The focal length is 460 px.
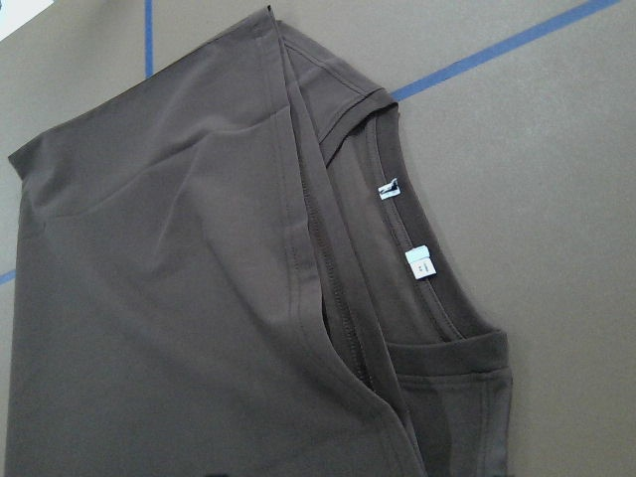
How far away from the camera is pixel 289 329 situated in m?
0.291

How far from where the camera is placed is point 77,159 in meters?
0.457

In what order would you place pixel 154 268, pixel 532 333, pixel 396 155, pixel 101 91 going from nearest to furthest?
pixel 532 333 → pixel 396 155 → pixel 154 268 → pixel 101 91

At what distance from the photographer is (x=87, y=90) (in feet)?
1.640

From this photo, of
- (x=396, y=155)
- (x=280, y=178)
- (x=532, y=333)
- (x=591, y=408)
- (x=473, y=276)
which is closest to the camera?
(x=591, y=408)

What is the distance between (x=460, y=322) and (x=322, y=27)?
265mm

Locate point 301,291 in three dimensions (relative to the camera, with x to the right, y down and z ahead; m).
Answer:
(-0.011, 0.036, 0.298)

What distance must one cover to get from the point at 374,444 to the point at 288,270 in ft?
0.390

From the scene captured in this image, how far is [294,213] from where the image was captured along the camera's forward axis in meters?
0.323

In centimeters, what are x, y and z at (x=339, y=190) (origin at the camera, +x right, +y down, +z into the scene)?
(1.4, -3.2, 31.4)

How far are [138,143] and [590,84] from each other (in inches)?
14.28

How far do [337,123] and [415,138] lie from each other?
0.062 metres

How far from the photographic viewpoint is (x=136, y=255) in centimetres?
37.5

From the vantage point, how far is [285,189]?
0.334 meters

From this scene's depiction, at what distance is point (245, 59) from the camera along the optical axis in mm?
406

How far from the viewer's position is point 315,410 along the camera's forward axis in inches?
10.50

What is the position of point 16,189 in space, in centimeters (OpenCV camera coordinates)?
(-32.5, -5.1, 49.1)

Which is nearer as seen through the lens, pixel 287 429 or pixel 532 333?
pixel 532 333

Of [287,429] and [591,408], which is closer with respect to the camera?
[591,408]

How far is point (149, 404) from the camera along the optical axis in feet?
1.041

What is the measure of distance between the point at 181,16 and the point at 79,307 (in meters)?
0.306

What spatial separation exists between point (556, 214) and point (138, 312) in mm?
294
